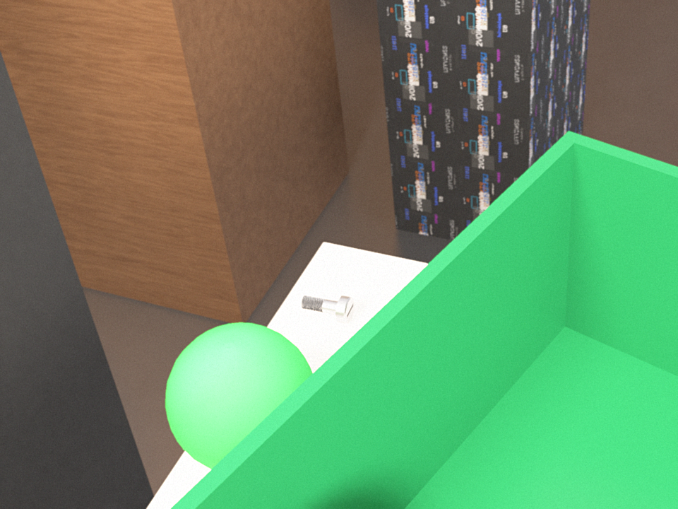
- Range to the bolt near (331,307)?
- 0.6 m
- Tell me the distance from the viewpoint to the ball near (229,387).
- 0.5 m
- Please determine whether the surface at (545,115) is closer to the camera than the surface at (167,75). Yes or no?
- no
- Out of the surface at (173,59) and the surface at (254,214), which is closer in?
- the surface at (173,59)
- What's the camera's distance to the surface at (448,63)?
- 1.8 m
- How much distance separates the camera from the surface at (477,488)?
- 0.5 m
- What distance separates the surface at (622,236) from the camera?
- 0.5 m
